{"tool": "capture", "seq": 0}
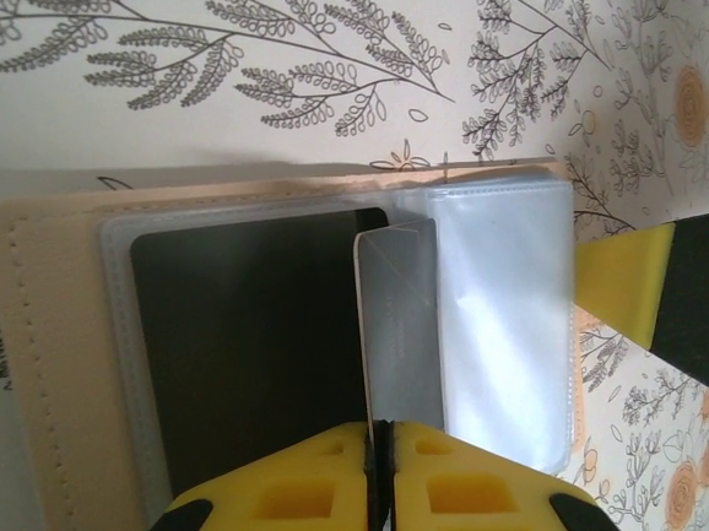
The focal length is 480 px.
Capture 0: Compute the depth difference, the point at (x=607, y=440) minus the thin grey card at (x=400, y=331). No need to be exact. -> 85 mm
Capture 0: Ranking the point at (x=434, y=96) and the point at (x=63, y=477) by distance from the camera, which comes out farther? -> the point at (x=434, y=96)
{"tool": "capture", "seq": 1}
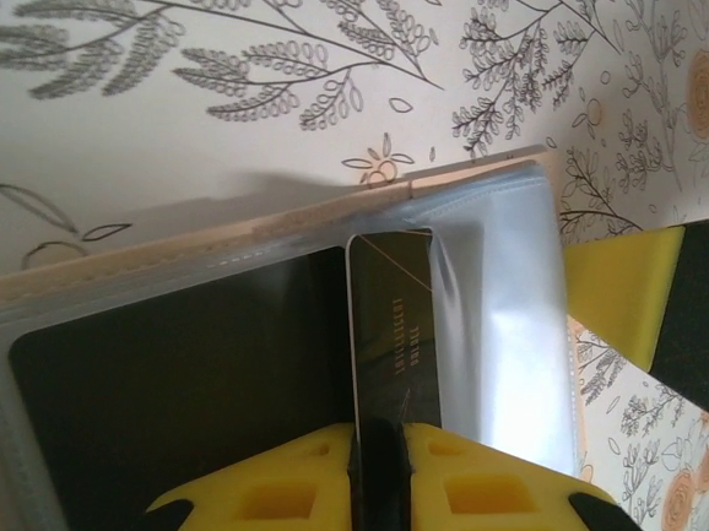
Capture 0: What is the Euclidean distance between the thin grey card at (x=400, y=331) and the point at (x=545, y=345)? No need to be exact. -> 64 mm
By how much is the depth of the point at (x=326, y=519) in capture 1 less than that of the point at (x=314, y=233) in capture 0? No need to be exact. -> 48 mm
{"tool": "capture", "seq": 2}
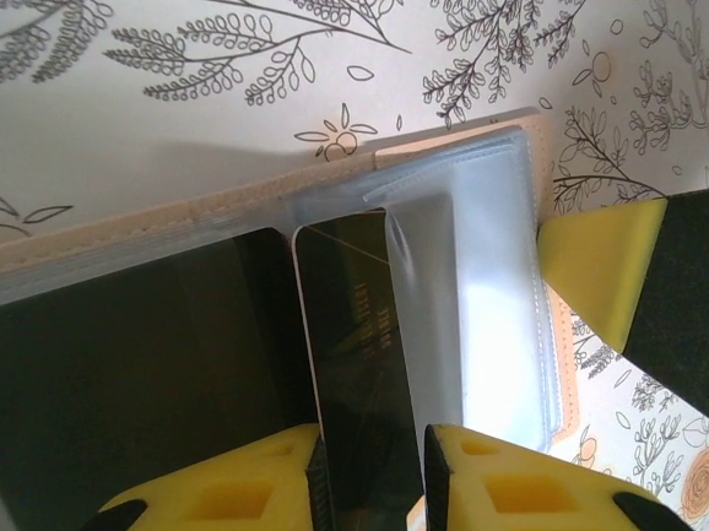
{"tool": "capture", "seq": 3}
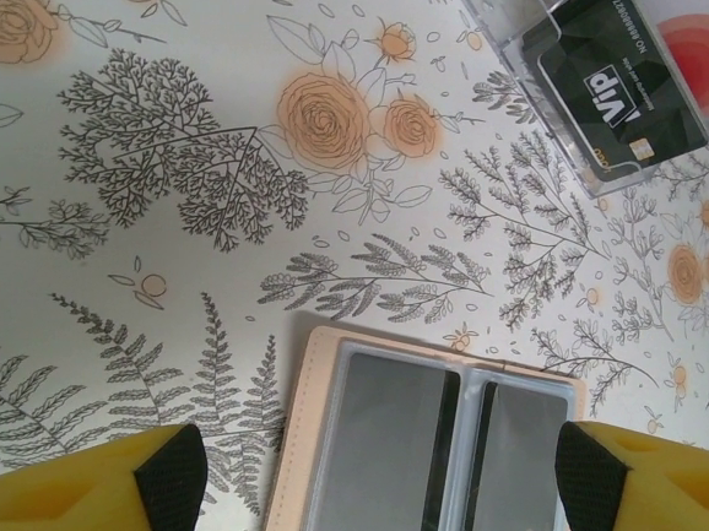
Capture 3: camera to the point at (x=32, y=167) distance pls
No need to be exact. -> 146 mm
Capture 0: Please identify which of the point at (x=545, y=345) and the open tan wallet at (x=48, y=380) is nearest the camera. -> the open tan wallet at (x=48, y=380)
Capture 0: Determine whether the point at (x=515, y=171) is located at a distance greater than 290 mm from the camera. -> no
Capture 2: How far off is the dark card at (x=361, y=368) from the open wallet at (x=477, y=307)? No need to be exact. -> 49 mm
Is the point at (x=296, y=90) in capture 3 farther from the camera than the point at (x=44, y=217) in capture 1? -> yes
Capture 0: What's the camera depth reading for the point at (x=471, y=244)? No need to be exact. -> 132 mm
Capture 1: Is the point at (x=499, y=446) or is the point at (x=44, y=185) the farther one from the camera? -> the point at (x=499, y=446)
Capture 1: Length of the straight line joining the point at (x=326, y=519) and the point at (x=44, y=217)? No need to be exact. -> 59 mm
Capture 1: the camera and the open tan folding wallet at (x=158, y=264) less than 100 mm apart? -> yes
